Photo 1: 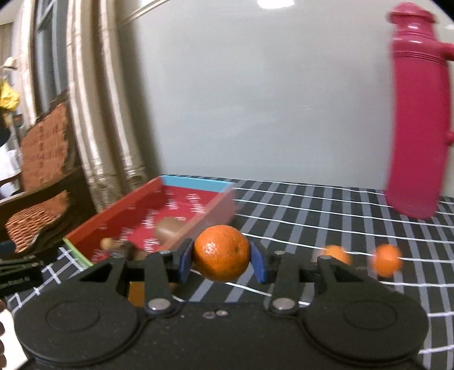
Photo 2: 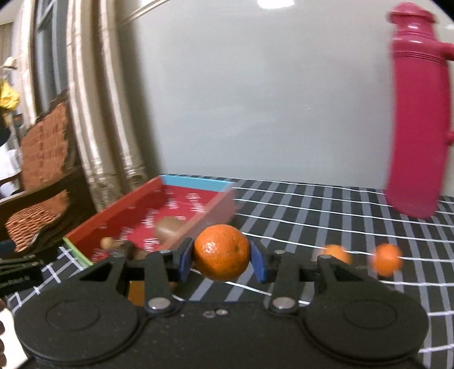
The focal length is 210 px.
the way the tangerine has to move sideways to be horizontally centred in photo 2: left.
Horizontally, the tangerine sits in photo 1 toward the right.
